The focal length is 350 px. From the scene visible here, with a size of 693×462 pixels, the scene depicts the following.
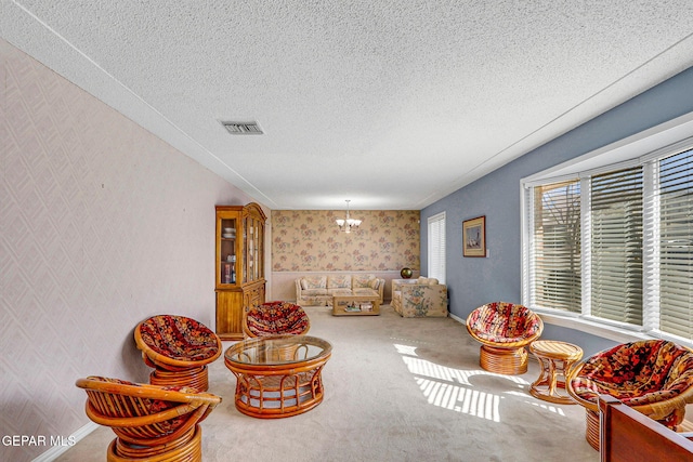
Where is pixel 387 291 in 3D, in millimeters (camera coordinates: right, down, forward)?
(1053, 1573, 9078)

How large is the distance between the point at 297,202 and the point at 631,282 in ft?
20.1

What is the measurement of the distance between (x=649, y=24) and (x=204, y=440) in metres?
3.52

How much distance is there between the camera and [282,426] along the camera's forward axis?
2561mm

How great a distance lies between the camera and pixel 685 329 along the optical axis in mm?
2508

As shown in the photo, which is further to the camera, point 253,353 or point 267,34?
point 253,353

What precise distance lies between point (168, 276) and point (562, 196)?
13.9 ft

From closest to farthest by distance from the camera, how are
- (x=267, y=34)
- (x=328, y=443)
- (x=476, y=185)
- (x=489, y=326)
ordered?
(x=267, y=34) < (x=328, y=443) < (x=489, y=326) < (x=476, y=185)

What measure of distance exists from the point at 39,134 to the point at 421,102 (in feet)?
8.11

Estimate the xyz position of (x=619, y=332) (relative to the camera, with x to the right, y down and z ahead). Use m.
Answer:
(2.24, 0.83, 2.87)

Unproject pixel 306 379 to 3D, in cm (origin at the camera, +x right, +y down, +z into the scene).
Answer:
(-34, 129, 304)

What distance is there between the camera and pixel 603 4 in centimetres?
159

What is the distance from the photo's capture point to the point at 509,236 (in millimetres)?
4496

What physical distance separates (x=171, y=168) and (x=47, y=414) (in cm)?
234

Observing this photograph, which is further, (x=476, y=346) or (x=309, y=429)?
(x=476, y=346)

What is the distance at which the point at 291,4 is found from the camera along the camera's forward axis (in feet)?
5.20

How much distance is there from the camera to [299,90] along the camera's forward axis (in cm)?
243

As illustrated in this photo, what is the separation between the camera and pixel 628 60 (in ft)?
6.77

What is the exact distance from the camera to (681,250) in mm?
2531

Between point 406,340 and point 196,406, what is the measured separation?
3689 mm

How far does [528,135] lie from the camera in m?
3.41

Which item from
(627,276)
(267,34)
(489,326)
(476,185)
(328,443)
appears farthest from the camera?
(476,185)
